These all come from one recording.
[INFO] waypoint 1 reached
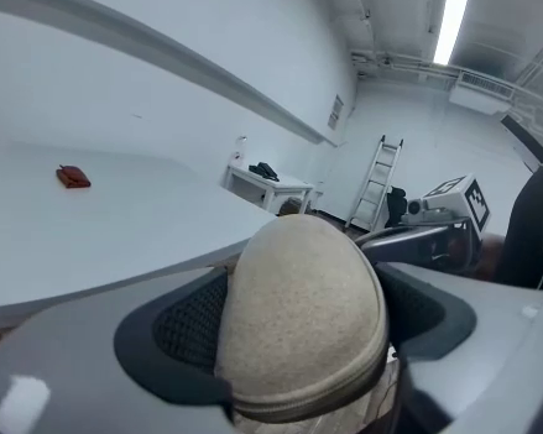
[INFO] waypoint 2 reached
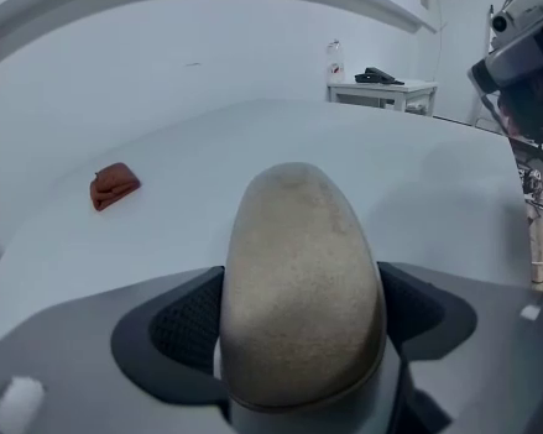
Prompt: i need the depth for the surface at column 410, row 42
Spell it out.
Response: four feet

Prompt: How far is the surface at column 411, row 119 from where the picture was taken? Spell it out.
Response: one foot

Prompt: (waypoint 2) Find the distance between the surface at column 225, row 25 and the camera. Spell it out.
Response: two feet

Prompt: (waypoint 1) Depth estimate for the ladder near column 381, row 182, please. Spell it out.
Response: ten feet

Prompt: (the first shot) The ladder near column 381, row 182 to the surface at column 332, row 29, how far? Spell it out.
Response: nine feet

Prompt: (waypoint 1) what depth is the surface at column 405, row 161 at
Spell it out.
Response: nine feet

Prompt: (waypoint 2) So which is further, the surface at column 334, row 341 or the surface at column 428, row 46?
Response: the surface at column 428, row 46

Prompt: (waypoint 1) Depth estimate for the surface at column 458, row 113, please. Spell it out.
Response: seven feet

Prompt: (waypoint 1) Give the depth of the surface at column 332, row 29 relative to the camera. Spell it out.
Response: five feet

